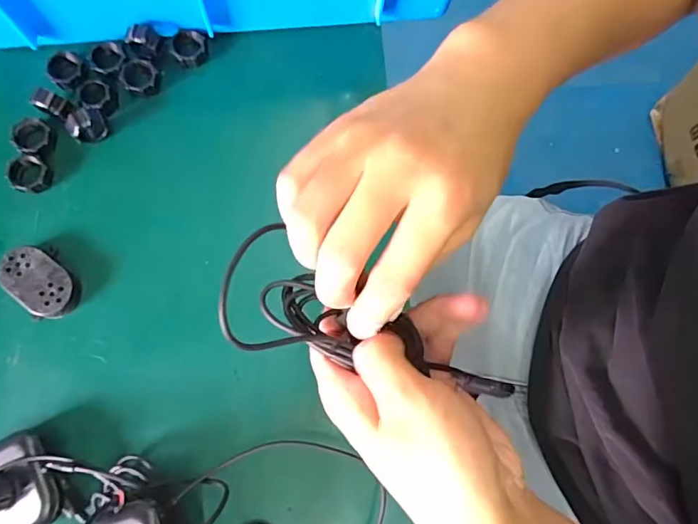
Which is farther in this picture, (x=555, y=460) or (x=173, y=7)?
(x=555, y=460)

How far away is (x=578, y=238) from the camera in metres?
0.480

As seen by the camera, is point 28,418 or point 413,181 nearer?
point 413,181

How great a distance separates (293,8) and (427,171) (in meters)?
0.258

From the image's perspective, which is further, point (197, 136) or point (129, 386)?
point (197, 136)

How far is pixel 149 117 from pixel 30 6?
0.326ft

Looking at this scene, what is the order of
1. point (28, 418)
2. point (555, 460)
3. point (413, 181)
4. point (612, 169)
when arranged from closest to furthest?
point (413, 181) → point (28, 418) → point (555, 460) → point (612, 169)

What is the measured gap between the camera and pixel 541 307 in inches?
18.16

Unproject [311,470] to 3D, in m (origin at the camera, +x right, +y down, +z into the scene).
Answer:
(-0.025, 0.138, 0.329)

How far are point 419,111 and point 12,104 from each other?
0.324 metres

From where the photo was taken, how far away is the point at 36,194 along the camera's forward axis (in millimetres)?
357

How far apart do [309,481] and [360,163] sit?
0.228 m

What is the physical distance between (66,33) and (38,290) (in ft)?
0.639

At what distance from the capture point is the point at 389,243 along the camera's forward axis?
20.3cm

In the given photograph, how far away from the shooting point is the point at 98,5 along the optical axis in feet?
1.152

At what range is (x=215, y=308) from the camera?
0.347 meters

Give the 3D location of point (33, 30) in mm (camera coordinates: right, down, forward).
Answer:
(-229, -169, 365)

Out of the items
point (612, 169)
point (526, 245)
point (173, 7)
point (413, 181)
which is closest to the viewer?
point (413, 181)

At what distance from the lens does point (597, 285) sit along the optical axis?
415 millimetres

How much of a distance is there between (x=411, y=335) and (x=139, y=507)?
180 millimetres

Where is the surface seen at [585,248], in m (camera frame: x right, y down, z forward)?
(0.203, -0.011, 0.422)

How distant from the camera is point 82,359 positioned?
338mm

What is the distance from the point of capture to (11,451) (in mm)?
303
